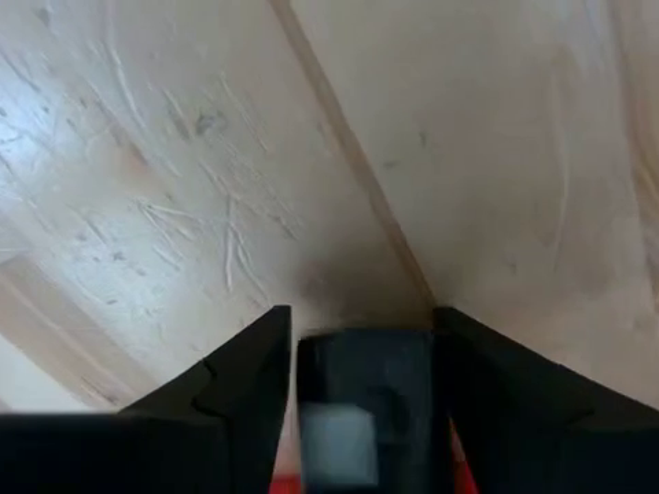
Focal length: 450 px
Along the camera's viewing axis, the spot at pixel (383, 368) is 91 mm out.
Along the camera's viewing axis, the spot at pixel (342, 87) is 77 mm out.
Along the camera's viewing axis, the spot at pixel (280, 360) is 88 mm out.
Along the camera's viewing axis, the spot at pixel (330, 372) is 91 mm out.
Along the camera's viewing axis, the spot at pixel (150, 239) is 105 mm out.
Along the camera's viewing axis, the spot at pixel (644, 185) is 80 mm out.
